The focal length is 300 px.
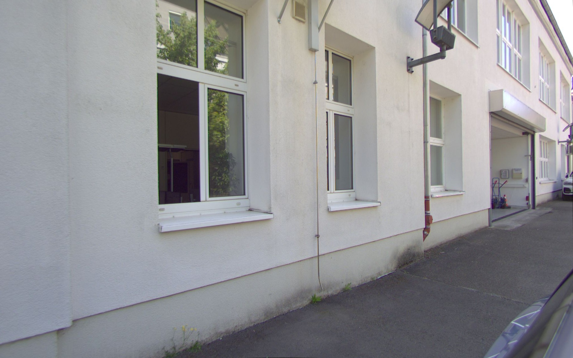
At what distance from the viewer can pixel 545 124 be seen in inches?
542

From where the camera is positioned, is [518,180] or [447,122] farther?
[518,180]

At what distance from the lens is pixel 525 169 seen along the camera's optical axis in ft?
41.8

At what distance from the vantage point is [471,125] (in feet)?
24.3

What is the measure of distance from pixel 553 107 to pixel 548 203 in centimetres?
536

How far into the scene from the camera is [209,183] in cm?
311

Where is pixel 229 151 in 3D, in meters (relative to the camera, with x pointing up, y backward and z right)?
(0.30, -3.82, -0.69)

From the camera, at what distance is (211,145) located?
3.05 m

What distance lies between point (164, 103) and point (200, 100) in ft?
14.2

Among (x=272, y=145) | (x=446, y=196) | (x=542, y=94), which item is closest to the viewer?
(x=272, y=145)

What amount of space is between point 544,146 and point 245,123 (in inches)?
731

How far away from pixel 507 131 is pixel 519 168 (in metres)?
2.14

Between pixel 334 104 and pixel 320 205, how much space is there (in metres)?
1.63

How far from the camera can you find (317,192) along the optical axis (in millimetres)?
3578

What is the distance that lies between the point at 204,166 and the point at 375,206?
2581mm

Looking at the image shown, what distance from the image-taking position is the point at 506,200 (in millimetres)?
12728

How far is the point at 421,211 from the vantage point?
17.5 feet

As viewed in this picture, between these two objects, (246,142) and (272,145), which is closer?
(272,145)

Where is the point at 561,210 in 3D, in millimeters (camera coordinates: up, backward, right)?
(-1318, -11710, 11027)

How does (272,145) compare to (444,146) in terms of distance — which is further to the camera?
(444,146)

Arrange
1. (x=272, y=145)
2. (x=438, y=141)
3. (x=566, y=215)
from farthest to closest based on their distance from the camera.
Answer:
1. (x=566, y=215)
2. (x=438, y=141)
3. (x=272, y=145)

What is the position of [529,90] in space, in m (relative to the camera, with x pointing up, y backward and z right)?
(3.25, -11.78, 9.83)

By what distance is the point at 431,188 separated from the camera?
6.80 meters
